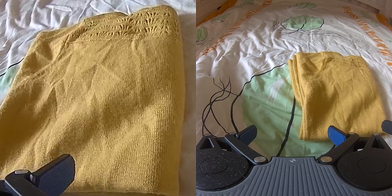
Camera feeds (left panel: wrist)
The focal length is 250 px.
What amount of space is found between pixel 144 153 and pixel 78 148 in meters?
0.060

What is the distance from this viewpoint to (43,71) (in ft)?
0.935

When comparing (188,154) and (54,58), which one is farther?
(54,58)

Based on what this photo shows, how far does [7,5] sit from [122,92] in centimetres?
49.2

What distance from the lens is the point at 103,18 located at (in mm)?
318

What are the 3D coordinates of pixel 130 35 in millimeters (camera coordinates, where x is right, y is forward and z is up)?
(34, 258, 67)

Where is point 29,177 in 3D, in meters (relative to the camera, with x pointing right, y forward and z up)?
(-0.030, 0.097, -0.032)

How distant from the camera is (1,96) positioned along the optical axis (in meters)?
0.334

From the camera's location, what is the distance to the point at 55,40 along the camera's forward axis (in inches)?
12.94

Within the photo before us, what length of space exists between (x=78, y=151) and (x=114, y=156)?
3.6 centimetres

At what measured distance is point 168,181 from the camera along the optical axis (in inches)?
6.31

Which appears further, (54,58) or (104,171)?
(54,58)

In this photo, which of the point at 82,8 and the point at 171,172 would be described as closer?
the point at 171,172

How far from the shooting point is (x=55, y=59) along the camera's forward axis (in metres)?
0.295

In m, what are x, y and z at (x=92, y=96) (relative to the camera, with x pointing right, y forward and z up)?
(-0.005, 0.222, 0.002)

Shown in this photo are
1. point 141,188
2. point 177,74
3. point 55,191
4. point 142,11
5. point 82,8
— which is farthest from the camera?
point 82,8

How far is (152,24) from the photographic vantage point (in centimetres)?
26.2

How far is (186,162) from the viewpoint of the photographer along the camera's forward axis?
17.9 cm

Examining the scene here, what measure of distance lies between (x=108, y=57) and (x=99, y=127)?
0.076 metres

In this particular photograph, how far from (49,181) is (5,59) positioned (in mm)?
342

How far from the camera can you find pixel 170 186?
0.523 feet

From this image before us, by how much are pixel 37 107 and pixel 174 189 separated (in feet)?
0.500

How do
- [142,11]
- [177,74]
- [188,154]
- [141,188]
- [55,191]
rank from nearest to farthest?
[55,191] → [141,188] → [188,154] → [177,74] → [142,11]
